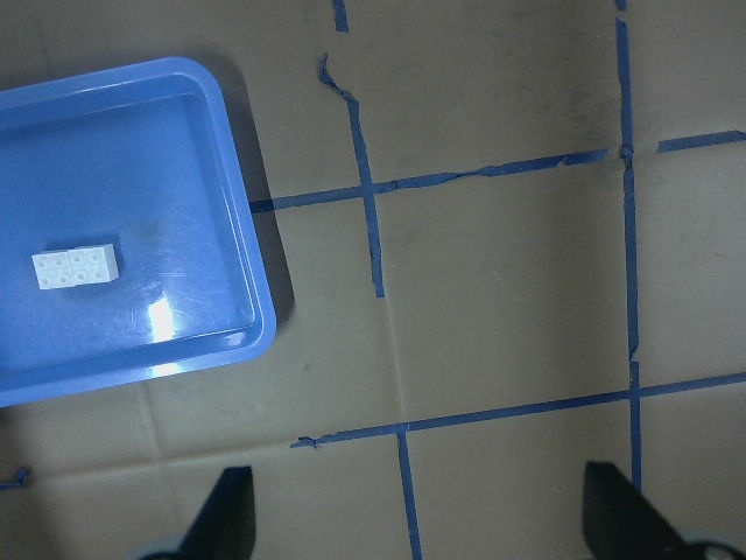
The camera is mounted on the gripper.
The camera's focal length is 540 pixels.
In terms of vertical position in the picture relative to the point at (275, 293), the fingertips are further down.
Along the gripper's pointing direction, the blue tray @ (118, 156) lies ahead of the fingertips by 13.2 in.
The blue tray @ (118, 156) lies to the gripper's left.
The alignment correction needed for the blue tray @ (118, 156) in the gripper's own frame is 9.5 in to the left and 5.1 in up.
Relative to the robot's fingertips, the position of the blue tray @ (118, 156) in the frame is higher.
